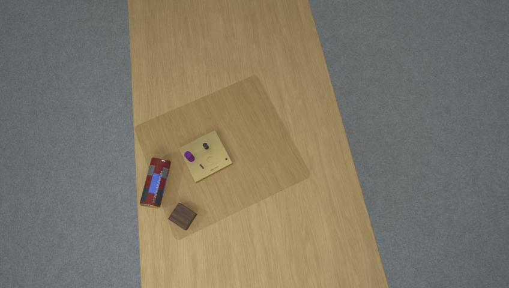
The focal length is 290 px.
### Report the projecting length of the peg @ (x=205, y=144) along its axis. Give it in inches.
1.0 inches

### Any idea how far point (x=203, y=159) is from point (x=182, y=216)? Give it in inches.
6.5 inches

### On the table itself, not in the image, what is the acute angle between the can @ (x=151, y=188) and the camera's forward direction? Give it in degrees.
13 degrees

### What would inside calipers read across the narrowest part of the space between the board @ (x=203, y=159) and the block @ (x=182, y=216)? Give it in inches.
2.6 inches

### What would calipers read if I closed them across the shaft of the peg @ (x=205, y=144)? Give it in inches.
0.5 inches

